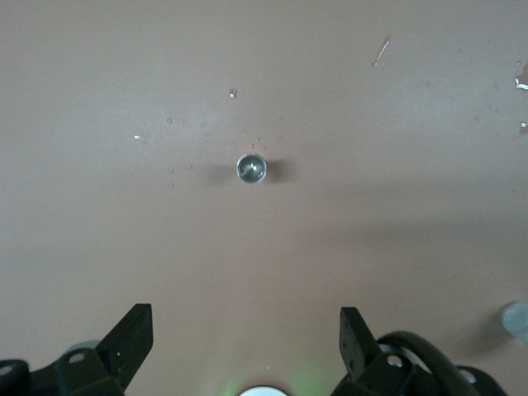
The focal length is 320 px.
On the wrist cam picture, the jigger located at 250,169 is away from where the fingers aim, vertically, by 0.083 meters up.
